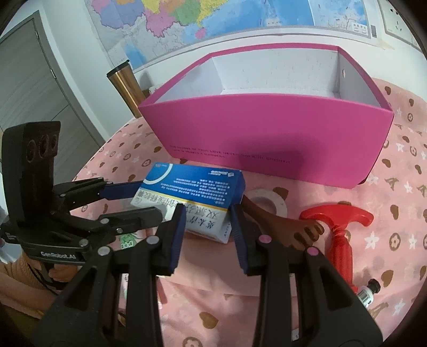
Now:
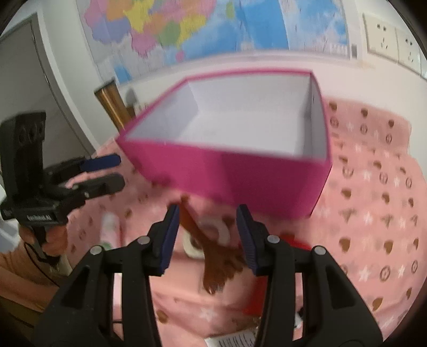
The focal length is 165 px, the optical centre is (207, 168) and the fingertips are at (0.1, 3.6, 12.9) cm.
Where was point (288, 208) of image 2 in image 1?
[341, 175]
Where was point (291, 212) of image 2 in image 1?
[344, 180]
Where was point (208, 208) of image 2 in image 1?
[255, 182]
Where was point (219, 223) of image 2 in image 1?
[272, 196]
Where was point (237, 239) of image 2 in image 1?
[294, 213]
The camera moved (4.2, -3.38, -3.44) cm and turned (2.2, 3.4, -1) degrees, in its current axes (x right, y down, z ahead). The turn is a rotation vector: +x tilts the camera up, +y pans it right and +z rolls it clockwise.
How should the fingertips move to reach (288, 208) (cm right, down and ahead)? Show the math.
Same point in image 1: (341, 175)
Lens distortion: too large to triangulate
Depth ~ 15.9 cm
Right of the camera ~ 8.7 cm
Down from the camera ~ 4.2 cm
From the fingertips = (right, down, depth) - fingertips = (8.7, 4.2, 15.9) - (0.1, 3.6, 12.9) = (8.6, 0.6, 3.0) cm
Between the fingers? no
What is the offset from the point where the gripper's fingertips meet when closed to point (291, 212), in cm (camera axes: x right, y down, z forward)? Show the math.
Same point in image 1: (344, 180)
Lens distortion: too large to triangulate
Depth ~ 16.5 cm
Right of the camera ~ 9.4 cm
Down from the camera ~ 5.0 cm
From the fingertips = (right, down, depth) - fingertips = (9.4, 5.0, 16.5) - (0.1, 3.6, 12.9) = (9.3, 1.4, 3.6) cm
Between the fingers? no
